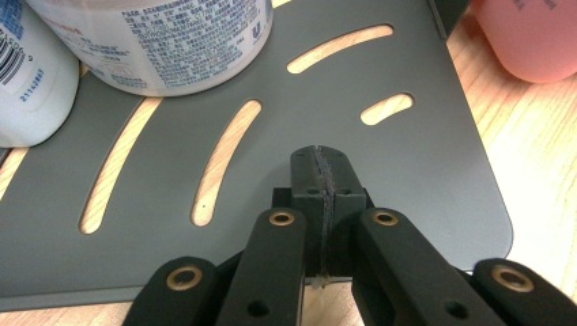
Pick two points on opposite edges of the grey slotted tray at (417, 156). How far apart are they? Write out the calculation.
Actual span ≈ 18.3 cm
Edges: (19, 168), (475, 126)
Apparent span = √((475 − 19)² + (168 − 126)²) = 458 px
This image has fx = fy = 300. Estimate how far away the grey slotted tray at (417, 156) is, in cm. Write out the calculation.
Distance = focal length × actual span / apparent span = 300 × 18.3 / 458 = 12.0 cm
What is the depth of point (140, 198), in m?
0.109
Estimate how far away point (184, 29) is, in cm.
9.6
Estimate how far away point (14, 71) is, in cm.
9.7
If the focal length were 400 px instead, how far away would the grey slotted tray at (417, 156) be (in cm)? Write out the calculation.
Distance = focal length × actual span / apparent span = 400 × 18.3 / 458 = 16.0 cm
